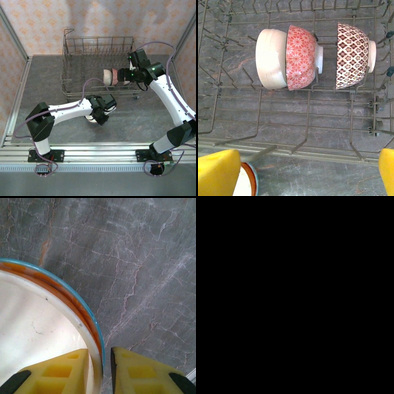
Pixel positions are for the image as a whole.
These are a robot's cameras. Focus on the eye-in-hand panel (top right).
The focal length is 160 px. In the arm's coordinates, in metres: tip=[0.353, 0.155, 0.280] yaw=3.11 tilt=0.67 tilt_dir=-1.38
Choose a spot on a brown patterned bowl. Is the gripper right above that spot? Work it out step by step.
Brown patterned bowl: at (352, 55)
Spot straight below the gripper: (329, 135)
Gap right in the picture ≈ 0.041 m
Gap up in the picture ≈ 0.118 m
Picture right, in the arm's axes = (cos(yaw), sin(yaw)) = (cos(3.11), sin(3.11)) = (-1.000, 0.032)
Picture up, in the arm's axes = (-sin(yaw), cos(yaw)) = (-0.032, -1.000)
Move = gap right × picture right + gap up × picture up = 0.041 × (-1.000, 0.032) + 0.118 × (-0.032, -1.000) = (-0.045, -0.117) m
Goal = tip + move = (0.353, 0.155) + (-0.045, -0.117) = (0.308, 0.038) m
Length of the move = √((-0.045)² + (-0.117)²) = 0.125 m
Lined up (within 0.02 m)? 0.125 ≥ 0.02, so no
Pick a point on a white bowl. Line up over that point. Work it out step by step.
White bowl: at (270, 59)
Spot straight below the gripper: (329, 135)
Gap right in the picture ≈ -0.085 m
Gap up in the picture ≈ 0.123 m
Picture right, in the arm's axes = (cos(yaw), sin(yaw)) = (cos(3.11), sin(3.11)) = (-1.000, 0.032)
Picture up, in the arm's axes = (-sin(yaw), cos(yaw)) = (-0.032, -1.000)
Move = gap right × picture right + gap up × picture up = -0.085 × (-1.000, 0.032) + 0.123 × (-0.032, -1.000) = (0.081, -0.126) m
Goal = tip + move = (0.353, 0.155) + (0.081, -0.126) = (0.434, 0.029) m
Length of the move = √(0.081² + (-0.126)²) = 0.150 m
Lined up before moving (within 0.02 m)? 0.150 ≥ 0.02, so no
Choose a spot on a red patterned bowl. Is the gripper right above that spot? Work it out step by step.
Red patterned bowl: at (301, 57)
Spot straight below the gripper: (329, 135)
Gap right in the picture ≈ -0.033 m
Gap up in the picture ≈ 0.121 m
Picture right, in the arm's axes = (cos(yaw), sin(yaw)) = (cos(3.11), sin(3.11)) = (-1.000, 0.032)
Picture up, in the arm's axes = (-sin(yaw), cos(yaw)) = (-0.032, -1.000)
Move = gap right × picture right + gap up × picture up = -0.033 × (-1.000, 0.032) + 0.121 × (-0.032, -1.000) = (0.029, -0.122) m
Goal = tip + move = (0.353, 0.155) + (0.029, -0.122) = (0.382, 0.033) m
Length of the move = √(0.029² + (-0.122)²) = 0.125 m
Lined up (within 0.02 m)? 0.125 ≥ 0.02, so no
